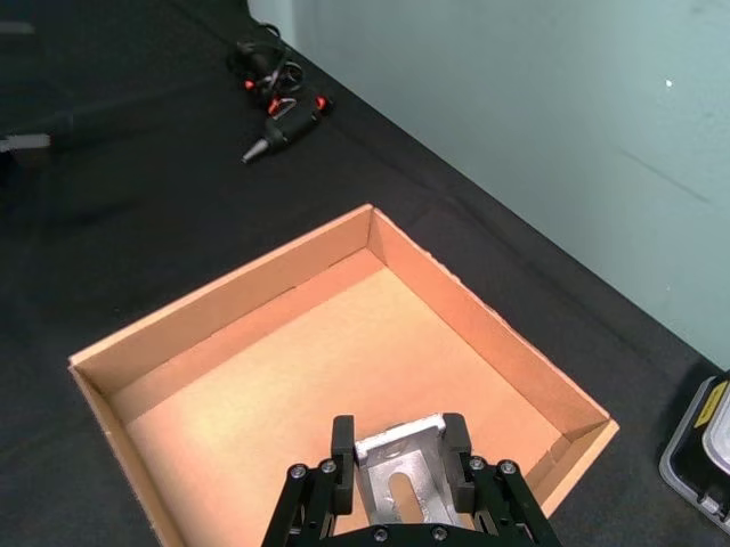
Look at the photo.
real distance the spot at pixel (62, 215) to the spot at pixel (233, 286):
0.164 m.
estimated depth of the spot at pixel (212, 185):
0.363 m.
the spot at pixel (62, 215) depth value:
0.326 m.
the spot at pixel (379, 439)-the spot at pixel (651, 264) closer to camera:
The spot at pixel (379, 439).
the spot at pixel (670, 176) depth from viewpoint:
0.520 m.
